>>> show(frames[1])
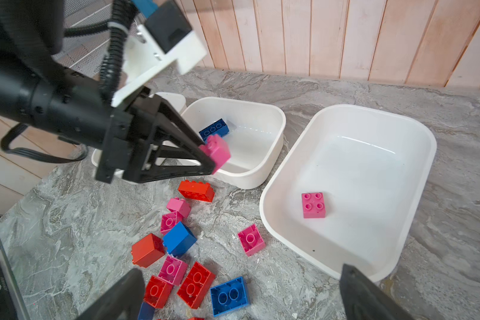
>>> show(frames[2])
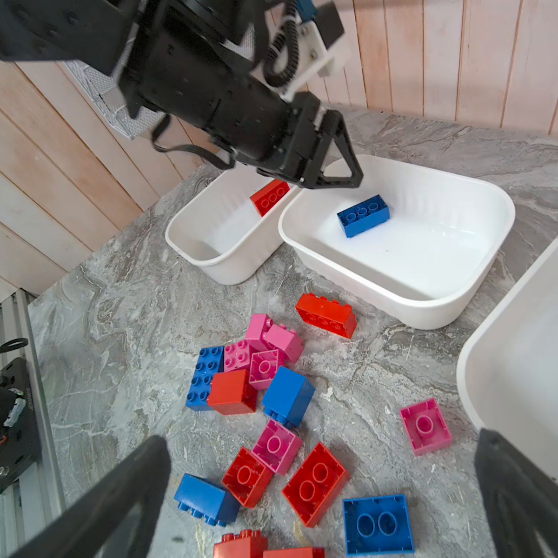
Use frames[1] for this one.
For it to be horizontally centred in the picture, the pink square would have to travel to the left.
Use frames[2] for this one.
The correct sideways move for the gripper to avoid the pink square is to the left.
